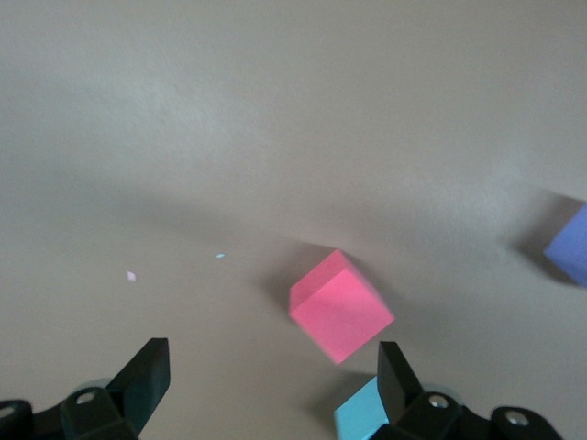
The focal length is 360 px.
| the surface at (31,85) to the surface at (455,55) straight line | 14.7in |
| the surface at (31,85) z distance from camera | 12.2in |
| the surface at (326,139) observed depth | 12.5in |
